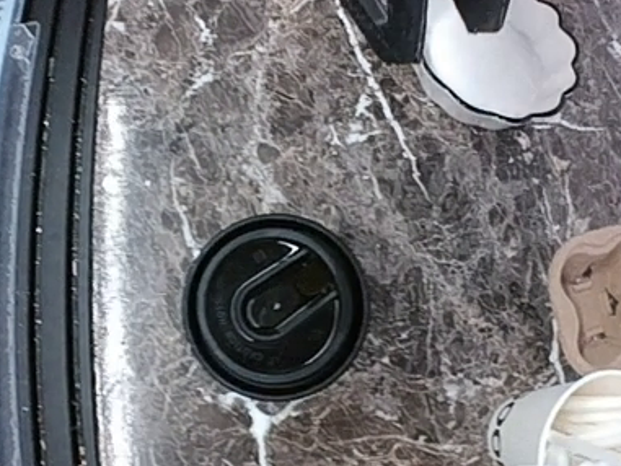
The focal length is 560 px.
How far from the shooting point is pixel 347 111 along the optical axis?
0.413m

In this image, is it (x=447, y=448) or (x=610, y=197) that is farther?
(x=610, y=197)

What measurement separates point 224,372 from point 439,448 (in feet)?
0.623

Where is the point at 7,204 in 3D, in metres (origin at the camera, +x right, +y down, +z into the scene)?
(-0.226, -0.023, 0.374)

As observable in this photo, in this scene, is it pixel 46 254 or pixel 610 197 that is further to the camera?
pixel 610 197

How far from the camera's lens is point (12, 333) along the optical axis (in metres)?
0.352

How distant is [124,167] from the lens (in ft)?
1.279

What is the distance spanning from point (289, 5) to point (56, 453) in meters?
0.386

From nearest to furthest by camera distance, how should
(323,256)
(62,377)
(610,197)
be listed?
(323,256)
(62,377)
(610,197)

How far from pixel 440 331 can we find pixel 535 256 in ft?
0.311

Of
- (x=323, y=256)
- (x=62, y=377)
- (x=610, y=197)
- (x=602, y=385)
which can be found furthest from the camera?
(x=610, y=197)

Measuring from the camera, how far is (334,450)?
35.1cm

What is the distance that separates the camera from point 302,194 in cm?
39.3

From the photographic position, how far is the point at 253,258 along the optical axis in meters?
0.253

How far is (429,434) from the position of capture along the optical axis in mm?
357

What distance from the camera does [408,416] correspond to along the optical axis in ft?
1.180

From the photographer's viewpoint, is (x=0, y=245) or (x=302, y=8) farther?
(x=302, y=8)

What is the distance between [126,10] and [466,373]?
39.0 centimetres

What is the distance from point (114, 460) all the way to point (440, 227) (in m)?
0.280

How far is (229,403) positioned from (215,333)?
12.7 cm

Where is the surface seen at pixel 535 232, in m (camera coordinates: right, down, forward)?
(0.170, -0.002, 0.399)

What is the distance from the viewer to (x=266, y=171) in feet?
1.299

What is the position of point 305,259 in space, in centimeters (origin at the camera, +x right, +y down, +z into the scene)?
(-0.2, 1.2, 25.4)
